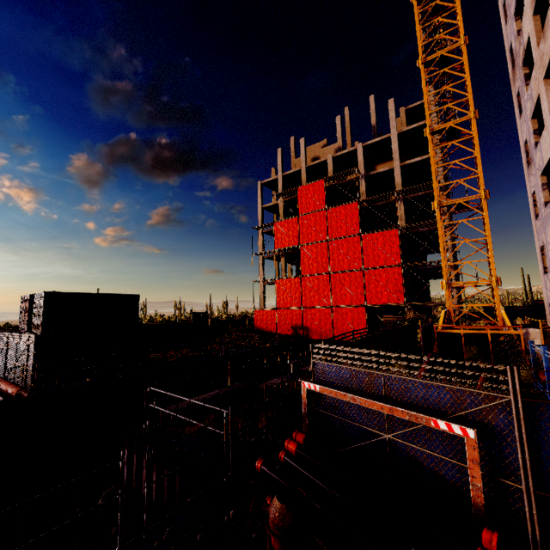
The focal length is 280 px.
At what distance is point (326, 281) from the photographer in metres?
33.0

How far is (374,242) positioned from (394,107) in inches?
644

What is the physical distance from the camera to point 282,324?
119 ft

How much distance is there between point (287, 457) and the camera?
6.08 m

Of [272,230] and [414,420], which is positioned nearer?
[414,420]

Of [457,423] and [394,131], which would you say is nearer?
[457,423]

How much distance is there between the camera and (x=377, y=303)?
29.3 metres

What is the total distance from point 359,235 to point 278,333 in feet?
52.4

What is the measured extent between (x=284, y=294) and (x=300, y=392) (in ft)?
88.3

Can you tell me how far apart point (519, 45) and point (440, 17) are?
6.19 m

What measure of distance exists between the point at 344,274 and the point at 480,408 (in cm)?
2833

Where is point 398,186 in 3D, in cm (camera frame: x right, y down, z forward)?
(1391, -993, 3102)

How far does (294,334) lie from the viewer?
3494cm

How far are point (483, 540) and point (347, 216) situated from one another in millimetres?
30982

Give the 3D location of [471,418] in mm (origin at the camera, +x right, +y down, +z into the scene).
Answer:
(2962, 2171, 4148)

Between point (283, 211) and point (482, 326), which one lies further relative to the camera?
point (283, 211)

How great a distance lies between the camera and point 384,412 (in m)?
4.91

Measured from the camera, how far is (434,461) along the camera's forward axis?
4508 millimetres

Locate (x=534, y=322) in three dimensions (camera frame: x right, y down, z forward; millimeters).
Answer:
(19580, 3604, 20781)

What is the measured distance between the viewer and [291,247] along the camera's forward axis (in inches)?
1428

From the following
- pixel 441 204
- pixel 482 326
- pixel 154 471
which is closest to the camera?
pixel 154 471

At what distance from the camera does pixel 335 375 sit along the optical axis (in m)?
6.29

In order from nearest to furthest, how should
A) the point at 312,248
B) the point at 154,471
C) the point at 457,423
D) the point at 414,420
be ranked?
the point at 457,423 < the point at 414,420 < the point at 154,471 < the point at 312,248
